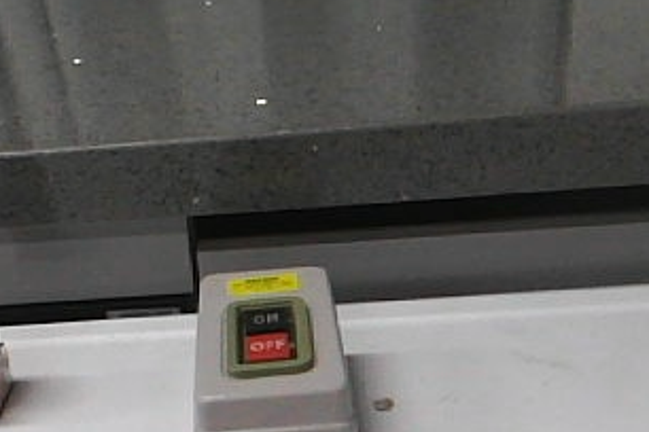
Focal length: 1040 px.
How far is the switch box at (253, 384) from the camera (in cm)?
37.6
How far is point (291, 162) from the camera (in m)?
0.48
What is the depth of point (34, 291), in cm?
54.4
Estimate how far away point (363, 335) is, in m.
0.50
